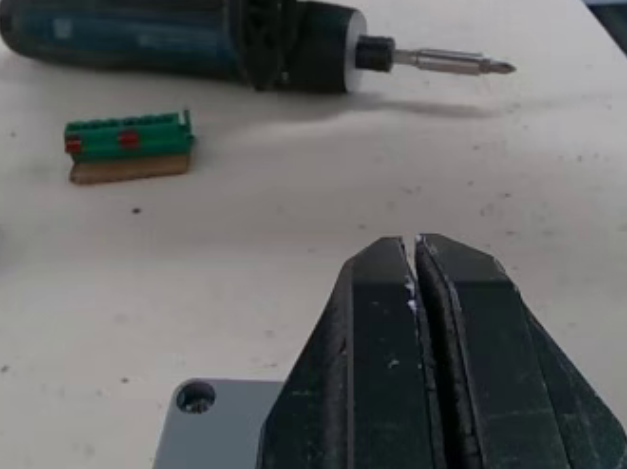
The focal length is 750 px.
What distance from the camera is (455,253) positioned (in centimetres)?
8.4

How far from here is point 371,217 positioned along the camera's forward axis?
273 millimetres

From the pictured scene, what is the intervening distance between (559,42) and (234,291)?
22.1 centimetres

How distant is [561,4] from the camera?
0.398 metres

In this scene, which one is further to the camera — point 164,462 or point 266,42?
point 266,42

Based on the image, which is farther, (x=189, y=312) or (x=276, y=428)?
(x=189, y=312)

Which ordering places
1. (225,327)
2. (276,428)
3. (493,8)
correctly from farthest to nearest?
1. (493,8)
2. (225,327)
3. (276,428)

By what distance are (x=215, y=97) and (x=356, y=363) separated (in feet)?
0.926

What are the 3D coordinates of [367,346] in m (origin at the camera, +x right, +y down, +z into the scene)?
(0.005, 0.010, 0.071)

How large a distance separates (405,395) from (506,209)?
21.6 centimetres

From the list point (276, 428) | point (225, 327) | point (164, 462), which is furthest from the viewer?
point (225, 327)

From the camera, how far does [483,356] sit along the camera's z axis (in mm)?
69

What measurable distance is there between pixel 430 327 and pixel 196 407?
0.085 meters

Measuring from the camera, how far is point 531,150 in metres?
0.299

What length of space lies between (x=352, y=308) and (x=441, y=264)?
12 mm

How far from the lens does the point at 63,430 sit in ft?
0.693

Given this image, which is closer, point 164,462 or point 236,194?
point 164,462

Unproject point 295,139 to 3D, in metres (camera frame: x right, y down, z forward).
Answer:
(-0.007, -0.040, 0.312)

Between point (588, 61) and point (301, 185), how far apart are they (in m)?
0.162

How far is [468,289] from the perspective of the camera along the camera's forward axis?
76 mm

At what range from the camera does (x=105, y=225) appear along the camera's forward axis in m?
0.277

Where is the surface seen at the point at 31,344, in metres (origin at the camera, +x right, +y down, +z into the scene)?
(-0.087, 0.034, 0.236)

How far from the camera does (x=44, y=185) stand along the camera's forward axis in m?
0.298
